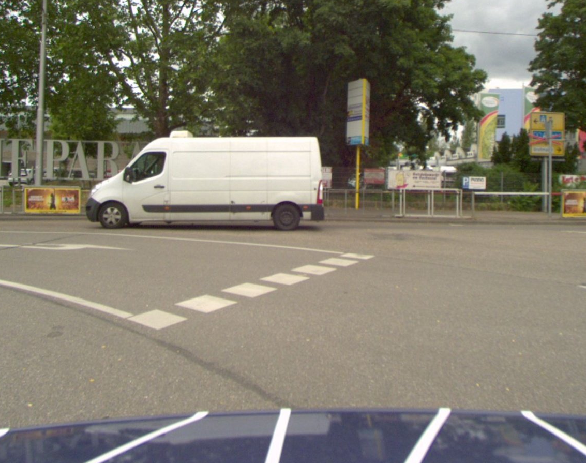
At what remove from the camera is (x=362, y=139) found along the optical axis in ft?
58.7

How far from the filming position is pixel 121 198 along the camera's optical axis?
38.0 feet

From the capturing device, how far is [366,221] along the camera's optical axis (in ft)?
52.2

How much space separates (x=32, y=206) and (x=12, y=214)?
2.15ft

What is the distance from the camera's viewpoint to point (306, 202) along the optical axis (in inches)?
462

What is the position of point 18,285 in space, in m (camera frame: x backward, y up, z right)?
(-6.55, -0.72, -3.78)

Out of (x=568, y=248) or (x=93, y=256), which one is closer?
(x=93, y=256)

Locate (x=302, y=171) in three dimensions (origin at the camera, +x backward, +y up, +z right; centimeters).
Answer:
(-1172, 153, 22)

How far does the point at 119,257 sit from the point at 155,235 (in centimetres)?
321

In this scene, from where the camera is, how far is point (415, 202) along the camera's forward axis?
1953 cm

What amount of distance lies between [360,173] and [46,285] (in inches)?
664

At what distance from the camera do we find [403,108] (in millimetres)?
20972

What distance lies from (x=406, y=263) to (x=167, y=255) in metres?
4.31

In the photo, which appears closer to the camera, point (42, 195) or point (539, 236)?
point (539, 236)

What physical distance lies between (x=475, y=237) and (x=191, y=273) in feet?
25.1

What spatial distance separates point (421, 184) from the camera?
64.0ft

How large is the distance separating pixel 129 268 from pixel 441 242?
22.1 ft

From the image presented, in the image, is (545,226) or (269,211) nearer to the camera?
(269,211)

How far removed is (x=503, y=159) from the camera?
21515 mm

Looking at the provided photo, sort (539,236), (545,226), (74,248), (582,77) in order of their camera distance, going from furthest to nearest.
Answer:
(582,77), (545,226), (539,236), (74,248)

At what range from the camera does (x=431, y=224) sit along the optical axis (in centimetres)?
1528

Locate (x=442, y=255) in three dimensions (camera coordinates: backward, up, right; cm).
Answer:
(-914, -41, 284)

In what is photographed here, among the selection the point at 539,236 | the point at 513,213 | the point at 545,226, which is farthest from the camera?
the point at 513,213
